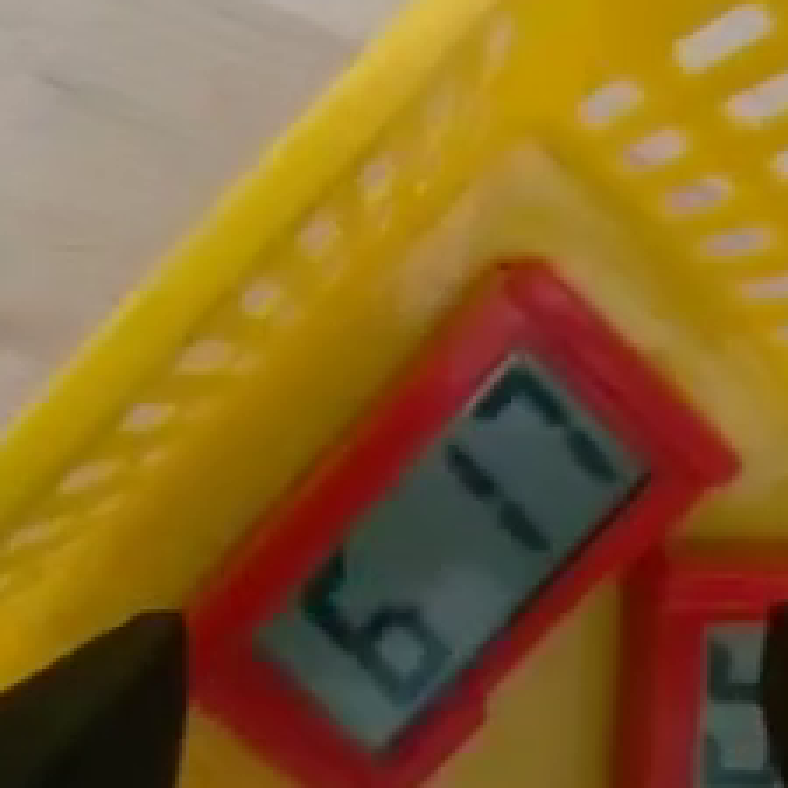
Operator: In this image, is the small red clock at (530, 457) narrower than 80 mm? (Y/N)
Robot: Y
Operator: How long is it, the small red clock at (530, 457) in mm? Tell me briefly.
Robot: 62 mm, roughly.
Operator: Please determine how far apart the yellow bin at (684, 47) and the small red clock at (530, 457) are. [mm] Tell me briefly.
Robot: Approximately 46 mm.
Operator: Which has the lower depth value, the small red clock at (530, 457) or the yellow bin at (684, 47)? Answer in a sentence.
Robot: The yellow bin is in front.
